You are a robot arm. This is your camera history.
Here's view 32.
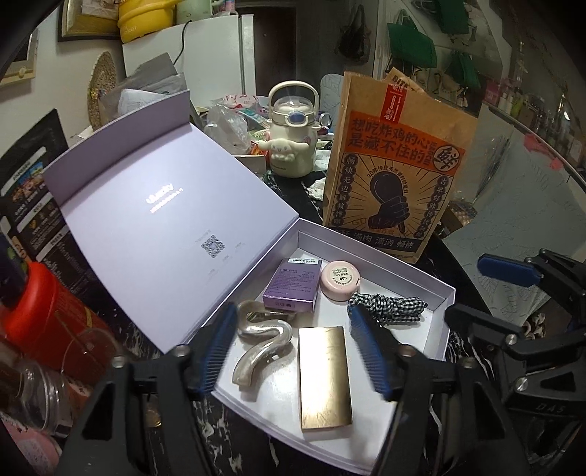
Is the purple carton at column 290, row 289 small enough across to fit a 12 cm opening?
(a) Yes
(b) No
a
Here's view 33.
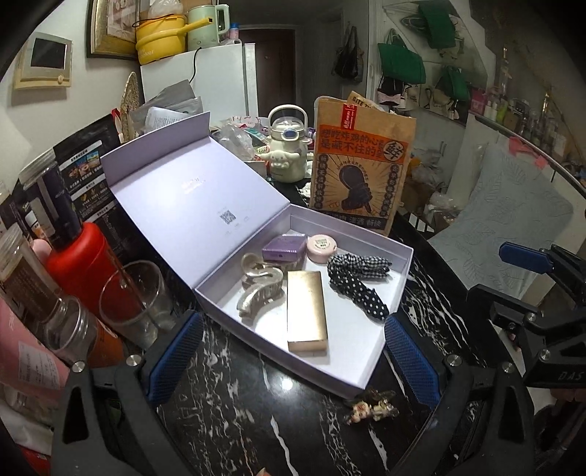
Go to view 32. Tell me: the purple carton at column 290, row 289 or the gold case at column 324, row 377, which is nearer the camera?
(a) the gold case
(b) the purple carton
a
